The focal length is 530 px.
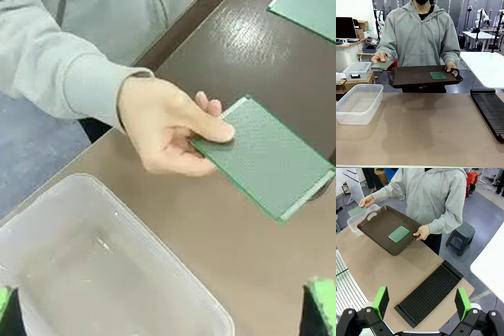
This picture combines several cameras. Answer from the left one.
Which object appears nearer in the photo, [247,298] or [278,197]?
[278,197]

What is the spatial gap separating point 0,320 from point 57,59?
0.48 meters

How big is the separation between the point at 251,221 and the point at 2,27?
46.4cm

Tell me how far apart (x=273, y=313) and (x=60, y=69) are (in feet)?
1.50

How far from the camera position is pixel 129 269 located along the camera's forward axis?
78.1 cm

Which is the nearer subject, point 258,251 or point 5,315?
point 5,315

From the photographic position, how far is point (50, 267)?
785mm

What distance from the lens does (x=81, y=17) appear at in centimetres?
74.0

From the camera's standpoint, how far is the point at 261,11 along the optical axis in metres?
0.79

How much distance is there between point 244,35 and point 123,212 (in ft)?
1.03

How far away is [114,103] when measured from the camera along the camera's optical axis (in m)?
0.56

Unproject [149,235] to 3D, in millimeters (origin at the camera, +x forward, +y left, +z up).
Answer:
(701, 25, -90)

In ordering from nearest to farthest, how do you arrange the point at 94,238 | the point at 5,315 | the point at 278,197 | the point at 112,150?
1. the point at 5,315
2. the point at 278,197
3. the point at 94,238
4. the point at 112,150

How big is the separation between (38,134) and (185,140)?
1421 millimetres

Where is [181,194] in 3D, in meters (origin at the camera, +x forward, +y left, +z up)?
(0.833, -0.021, -0.042)

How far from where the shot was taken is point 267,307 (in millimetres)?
750

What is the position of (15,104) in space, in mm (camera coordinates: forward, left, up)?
(1959, 585, 237)

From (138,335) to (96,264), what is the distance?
12.5 cm

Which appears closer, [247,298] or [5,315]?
[5,315]

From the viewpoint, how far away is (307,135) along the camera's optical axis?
0.68 meters

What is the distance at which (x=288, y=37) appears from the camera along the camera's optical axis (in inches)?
29.75

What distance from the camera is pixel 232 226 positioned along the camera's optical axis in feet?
2.65

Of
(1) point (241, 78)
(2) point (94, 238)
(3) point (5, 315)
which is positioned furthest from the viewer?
(2) point (94, 238)
